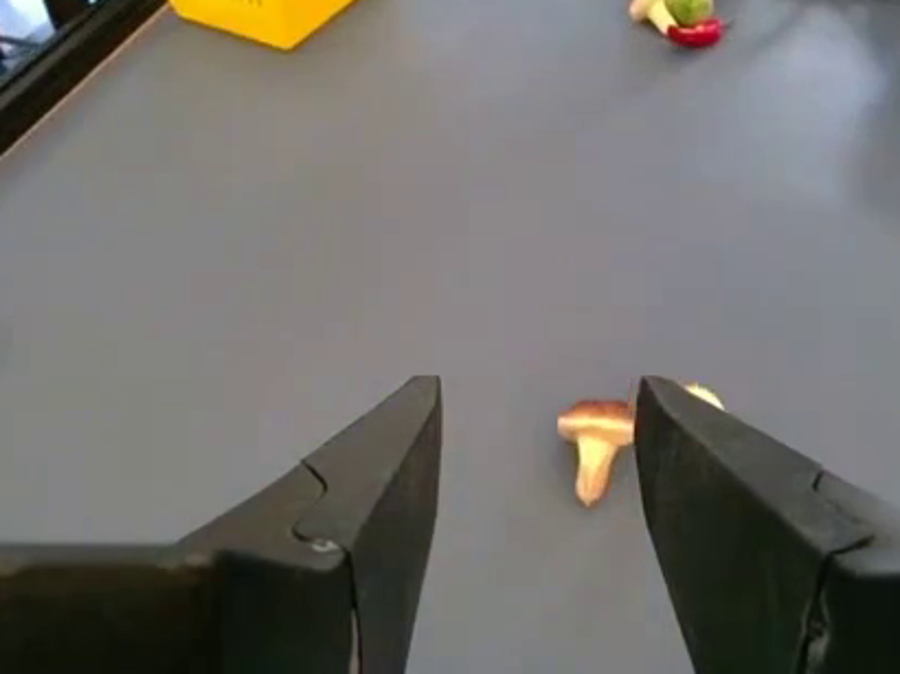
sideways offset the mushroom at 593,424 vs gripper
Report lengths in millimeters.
Right by 30mm

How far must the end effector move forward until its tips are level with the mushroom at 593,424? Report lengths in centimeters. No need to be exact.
12cm

